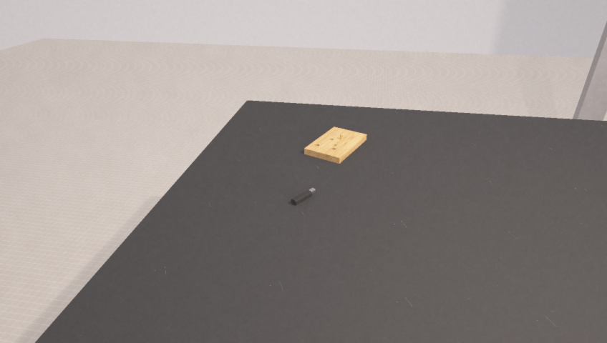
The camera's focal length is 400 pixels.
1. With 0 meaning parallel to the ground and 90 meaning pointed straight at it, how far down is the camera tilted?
30 deg
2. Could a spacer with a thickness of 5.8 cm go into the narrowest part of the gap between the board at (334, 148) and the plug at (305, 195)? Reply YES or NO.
YES
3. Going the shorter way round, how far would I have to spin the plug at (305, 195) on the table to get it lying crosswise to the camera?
46 deg
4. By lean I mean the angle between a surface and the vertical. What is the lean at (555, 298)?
90 deg
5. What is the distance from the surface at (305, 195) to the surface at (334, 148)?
19.0 cm
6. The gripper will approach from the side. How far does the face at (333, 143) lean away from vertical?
89 deg
